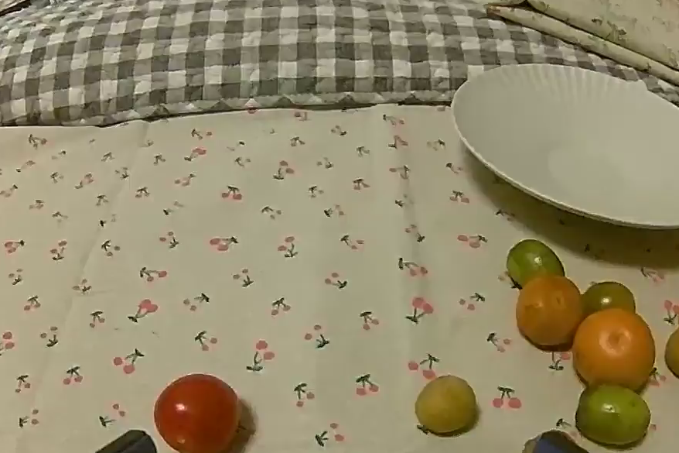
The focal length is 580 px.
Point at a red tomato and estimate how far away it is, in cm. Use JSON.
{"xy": [199, 408], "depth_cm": 23.8}
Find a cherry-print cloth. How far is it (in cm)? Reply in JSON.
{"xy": [319, 261], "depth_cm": 33.1}
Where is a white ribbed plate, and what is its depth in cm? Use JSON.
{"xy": [590, 142], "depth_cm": 41.6}
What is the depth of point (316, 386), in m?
0.275
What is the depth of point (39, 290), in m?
0.320
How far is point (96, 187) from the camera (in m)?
0.393
